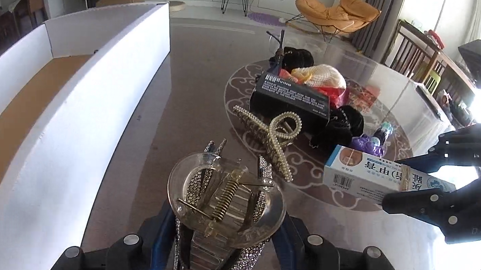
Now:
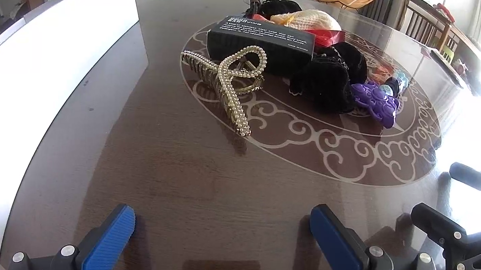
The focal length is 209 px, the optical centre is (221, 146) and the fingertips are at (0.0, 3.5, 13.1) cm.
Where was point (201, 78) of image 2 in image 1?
[248, 129]
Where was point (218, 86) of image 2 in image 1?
[268, 143]
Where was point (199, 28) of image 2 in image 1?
[232, 73]
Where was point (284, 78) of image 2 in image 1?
[305, 132]
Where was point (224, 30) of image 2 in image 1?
[265, 91]
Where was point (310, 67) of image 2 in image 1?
[327, 131]
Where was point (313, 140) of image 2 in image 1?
[326, 182]
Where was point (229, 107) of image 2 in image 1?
[279, 162]
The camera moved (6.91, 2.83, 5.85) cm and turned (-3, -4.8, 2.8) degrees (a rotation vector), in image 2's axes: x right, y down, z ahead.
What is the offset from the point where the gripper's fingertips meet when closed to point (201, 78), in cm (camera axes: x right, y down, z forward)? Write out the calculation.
Match in image 1: (248, 129)
Lens distortion: small
Corrected for the turn = (248, 129) rotated by (3, 4.8, -2.8) degrees = (265, 116)
Disparity in x = 265 - 201 = 64 px
Pixels from centre = 265 - 221 = 44 px
Depth = (focal length * move right - pixels from centre * move ahead) / disparity = (209 * 6.91 - 44 * 5.85) / 64 = (1444.19 - 257.4) / 64 = 1186.79 / 64 = 18.5 cm
Right of the camera ~ -1.8 cm
Down from the camera ~ -6.3 cm
Offset = (right, down, depth) - fingertips = (-1.8, -6.3, 18.5) - (0.0, 3.5, 13.1) = (-1.8, -9.8, 5.4) cm
Between the fingers? no
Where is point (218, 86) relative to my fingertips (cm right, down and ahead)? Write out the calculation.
Match in image 1: (268, 143)
Lens distortion: small
Corrected for the turn = (268, 143) rotated by (3, 4.8, -2.8) degrees = (286, 129)
Disparity in x = 286 - 218 = 68 px
Pixels from centre = 286 - 221 = 65 px
Depth = (focal length * move right - pixels from centre * move ahead) / disparity = (209 * 6.91 - 65 * 5.85) / 68 = (1444.19 - 380.25) / 68 = 1063.94 / 68 = 15.6 cm
Right of the camera = (x - centre x) * depth / focal length = (218 - 221) * 15.6 / 209 = -0.2 cm
Down from the camera = (y - centre y) * depth / focal length = (86 - 146) * 15.6 / 209 = -4.5 cm
Offset = (right, down, depth) - fingertips = (-0.2, -4.5, 15.6) - (0.0, 3.5, 13.1) = (-0.2, -8.0, 2.5) cm
Between the fingers? no
